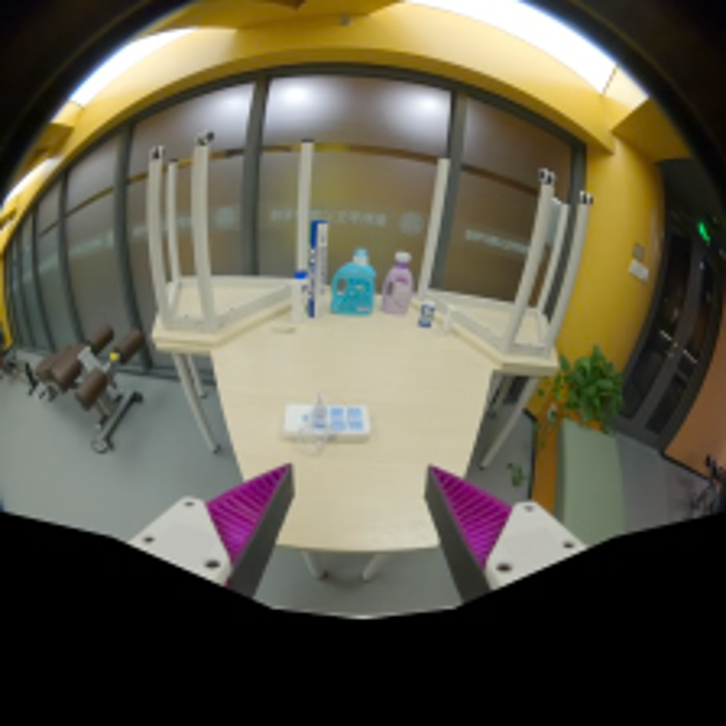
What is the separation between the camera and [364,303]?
1170 mm

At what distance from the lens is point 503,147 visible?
3.342 feet

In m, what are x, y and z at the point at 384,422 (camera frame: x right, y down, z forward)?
(0.052, 0.154, 0.708)

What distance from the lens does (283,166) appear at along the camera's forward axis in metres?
1.107

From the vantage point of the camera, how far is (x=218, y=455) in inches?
53.75

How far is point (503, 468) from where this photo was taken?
150.9cm

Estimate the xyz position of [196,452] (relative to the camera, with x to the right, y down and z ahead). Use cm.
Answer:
(-94.7, 51.0, 134.3)

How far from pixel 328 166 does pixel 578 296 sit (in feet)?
5.538

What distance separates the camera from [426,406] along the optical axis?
0.774m

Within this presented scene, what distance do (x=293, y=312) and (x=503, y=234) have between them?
3.978 feet

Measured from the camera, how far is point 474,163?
109.9 cm

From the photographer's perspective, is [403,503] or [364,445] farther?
[364,445]

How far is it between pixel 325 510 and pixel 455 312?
3.199 feet

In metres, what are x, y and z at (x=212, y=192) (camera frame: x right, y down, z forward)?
(-0.797, -0.892, 1.132)

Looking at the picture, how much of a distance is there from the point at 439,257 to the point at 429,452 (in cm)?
106.0

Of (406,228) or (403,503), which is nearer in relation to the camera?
(403,503)

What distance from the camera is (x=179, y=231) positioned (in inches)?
48.61

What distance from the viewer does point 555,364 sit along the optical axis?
101.3cm

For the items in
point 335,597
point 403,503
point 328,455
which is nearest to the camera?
point 403,503

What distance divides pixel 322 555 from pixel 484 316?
1388mm

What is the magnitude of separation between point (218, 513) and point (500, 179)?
167.3 cm

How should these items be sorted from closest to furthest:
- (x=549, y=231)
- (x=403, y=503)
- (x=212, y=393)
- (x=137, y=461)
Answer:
1. (x=403, y=503)
2. (x=137, y=461)
3. (x=549, y=231)
4. (x=212, y=393)

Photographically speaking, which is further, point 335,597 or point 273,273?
point 273,273
